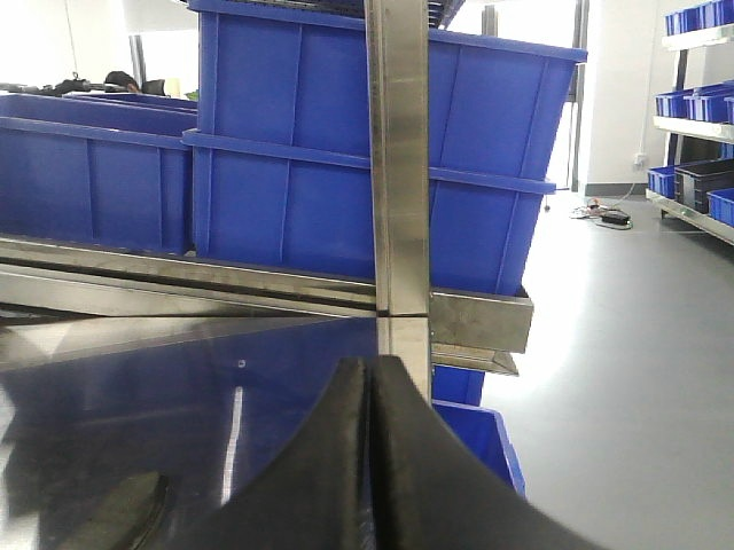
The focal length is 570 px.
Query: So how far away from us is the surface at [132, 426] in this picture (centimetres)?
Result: Approx. 46.1 cm
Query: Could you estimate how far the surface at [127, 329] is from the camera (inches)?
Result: Approx. 25.5 in
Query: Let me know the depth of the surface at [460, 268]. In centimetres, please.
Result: Approx. 74.4 cm
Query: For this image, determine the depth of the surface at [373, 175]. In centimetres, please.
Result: Approx. 62.7 cm
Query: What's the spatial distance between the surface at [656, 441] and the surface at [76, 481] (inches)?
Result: Approx. 73.3 in
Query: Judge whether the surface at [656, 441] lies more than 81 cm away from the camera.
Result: Yes
